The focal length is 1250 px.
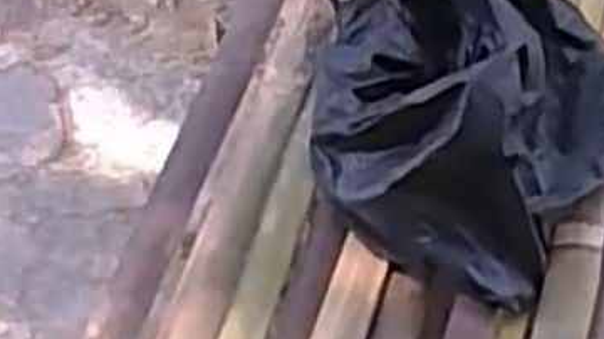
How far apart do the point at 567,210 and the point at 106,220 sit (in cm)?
30.6

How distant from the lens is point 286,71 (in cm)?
78.1

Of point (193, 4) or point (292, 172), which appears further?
point (193, 4)

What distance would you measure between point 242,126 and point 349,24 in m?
0.097

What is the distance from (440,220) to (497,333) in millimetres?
67

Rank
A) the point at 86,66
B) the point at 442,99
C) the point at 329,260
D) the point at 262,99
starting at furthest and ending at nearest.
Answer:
the point at 86,66 → the point at 262,99 → the point at 329,260 → the point at 442,99

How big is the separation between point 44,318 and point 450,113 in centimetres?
31.8

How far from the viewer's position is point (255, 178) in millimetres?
745

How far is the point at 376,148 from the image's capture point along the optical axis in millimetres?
654

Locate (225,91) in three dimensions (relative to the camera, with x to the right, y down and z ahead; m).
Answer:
(-0.047, -0.048, 0.775)

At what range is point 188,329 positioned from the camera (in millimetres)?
681

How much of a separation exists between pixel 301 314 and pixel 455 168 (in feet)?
0.399

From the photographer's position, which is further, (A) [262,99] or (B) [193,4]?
(B) [193,4]

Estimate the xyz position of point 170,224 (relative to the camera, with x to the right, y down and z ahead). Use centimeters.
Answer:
(-7.5, 3.1, 71.7)

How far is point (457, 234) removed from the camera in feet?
2.124

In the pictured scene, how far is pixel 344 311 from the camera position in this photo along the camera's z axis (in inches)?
26.51

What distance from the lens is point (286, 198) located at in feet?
2.373

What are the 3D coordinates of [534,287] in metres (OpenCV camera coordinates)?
(0.124, 0.063, 0.662)

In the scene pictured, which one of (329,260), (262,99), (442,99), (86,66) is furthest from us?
(86,66)

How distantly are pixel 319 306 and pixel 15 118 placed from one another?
311 mm

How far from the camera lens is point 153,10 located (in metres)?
0.943

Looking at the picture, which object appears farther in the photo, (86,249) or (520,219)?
(86,249)

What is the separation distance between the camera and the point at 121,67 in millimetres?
910
